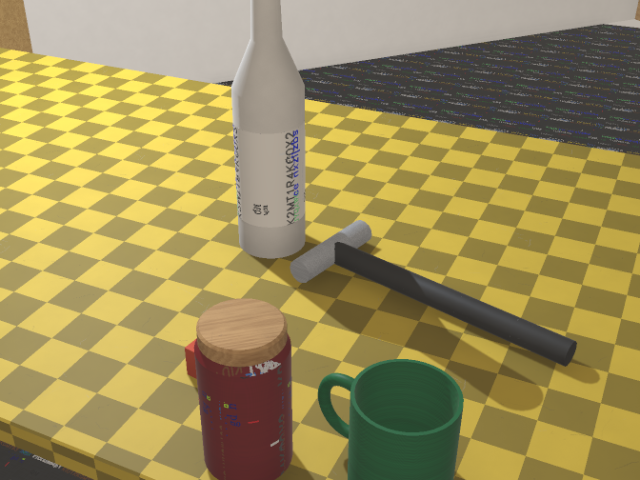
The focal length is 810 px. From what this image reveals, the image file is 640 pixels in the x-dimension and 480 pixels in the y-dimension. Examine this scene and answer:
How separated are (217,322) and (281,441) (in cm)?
10.6

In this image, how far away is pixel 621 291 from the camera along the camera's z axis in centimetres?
84.9

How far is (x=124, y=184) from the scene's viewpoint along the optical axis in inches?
41.32

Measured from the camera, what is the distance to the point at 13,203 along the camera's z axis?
3.293ft

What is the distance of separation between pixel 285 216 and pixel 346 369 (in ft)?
0.677

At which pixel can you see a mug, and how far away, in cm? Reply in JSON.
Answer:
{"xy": [399, 409], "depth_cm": 64.3}

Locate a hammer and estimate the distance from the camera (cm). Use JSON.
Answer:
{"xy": [429, 292], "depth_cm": 80.8}

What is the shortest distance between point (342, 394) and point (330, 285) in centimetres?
16.9

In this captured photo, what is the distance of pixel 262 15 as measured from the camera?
0.781 meters

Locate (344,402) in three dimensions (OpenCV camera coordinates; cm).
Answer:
(2.1, 14.0, 70.2)

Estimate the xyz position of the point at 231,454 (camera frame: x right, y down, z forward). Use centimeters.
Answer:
(-6.5, 15.8, 59.5)

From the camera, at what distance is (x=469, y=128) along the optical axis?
3.965 feet

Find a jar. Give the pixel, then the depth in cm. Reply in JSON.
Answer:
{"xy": [245, 390], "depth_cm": 56.1}

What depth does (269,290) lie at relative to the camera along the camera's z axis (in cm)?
84.6

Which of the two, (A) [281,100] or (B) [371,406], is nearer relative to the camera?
(B) [371,406]

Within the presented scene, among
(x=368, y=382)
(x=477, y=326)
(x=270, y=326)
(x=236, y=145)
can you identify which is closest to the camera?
(x=270, y=326)

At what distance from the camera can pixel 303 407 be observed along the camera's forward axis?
0.696 metres

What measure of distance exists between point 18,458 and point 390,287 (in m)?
1.352

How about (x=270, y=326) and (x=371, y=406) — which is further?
(x=371, y=406)

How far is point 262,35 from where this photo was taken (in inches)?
31.13
